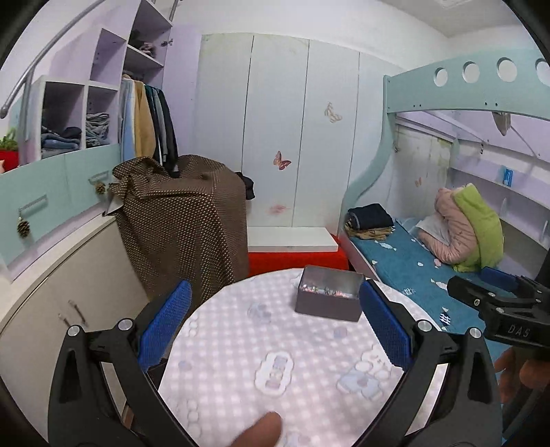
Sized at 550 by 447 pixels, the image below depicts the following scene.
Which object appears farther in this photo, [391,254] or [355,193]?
[355,193]

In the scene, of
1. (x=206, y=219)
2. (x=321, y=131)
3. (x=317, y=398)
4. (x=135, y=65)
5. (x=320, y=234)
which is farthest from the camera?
(x=320, y=234)

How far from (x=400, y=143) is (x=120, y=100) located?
6.211 feet

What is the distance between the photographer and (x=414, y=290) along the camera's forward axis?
0.856m

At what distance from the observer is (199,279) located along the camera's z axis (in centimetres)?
78.9

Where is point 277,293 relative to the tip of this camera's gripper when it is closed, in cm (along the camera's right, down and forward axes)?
(0.4, 13.6, 34.5)

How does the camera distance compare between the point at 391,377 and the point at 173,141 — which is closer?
the point at 391,377

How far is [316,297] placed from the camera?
39.0 centimetres

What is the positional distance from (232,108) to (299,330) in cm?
136.0

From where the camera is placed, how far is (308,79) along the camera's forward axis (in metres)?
1.214

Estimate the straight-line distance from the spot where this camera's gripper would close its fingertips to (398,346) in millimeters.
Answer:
85

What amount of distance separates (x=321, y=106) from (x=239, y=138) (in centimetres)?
62.0

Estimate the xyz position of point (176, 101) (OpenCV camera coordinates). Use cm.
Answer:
(-65.8, -79.8, 112.7)

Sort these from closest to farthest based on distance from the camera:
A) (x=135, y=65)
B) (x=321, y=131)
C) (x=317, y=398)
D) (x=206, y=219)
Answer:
(x=317, y=398) < (x=206, y=219) < (x=135, y=65) < (x=321, y=131)

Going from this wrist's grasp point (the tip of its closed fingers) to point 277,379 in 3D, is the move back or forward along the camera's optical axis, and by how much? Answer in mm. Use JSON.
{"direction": "forward", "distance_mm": 139}

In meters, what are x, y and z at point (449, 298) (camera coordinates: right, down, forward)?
(0.904, 0.401, 0.762)

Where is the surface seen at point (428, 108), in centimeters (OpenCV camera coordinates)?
(86.5, -63.6, 83.1)

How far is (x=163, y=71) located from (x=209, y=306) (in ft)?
4.833

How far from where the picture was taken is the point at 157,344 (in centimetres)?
6.7

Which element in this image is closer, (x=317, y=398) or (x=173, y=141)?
(x=317, y=398)

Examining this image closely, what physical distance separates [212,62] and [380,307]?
1.599 m

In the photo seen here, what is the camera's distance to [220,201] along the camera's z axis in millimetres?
796

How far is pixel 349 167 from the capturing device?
4.822 ft

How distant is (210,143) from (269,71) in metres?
0.652

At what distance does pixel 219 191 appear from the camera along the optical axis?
0.821 meters

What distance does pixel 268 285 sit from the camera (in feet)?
1.651

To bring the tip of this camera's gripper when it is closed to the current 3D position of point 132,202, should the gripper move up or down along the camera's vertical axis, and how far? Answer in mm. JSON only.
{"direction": "up", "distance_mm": 109}
